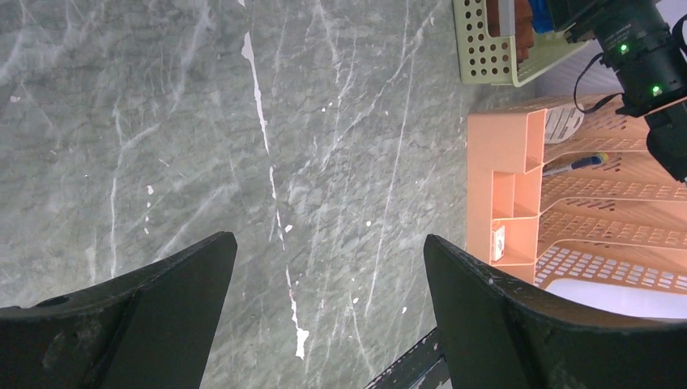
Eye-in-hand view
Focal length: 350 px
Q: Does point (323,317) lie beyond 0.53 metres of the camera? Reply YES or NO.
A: NO
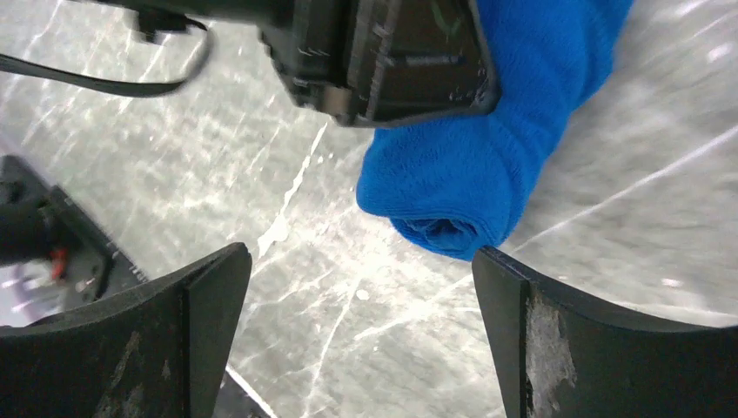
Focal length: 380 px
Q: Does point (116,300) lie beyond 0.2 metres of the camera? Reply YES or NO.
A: NO
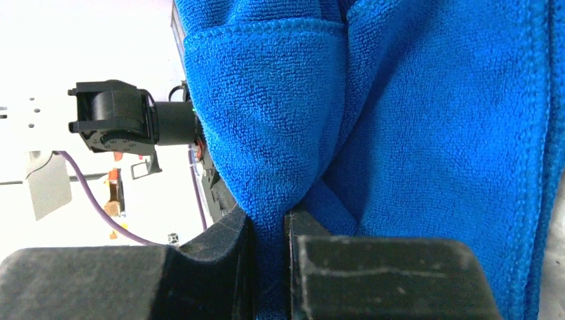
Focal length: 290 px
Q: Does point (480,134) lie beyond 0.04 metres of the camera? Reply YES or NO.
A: YES
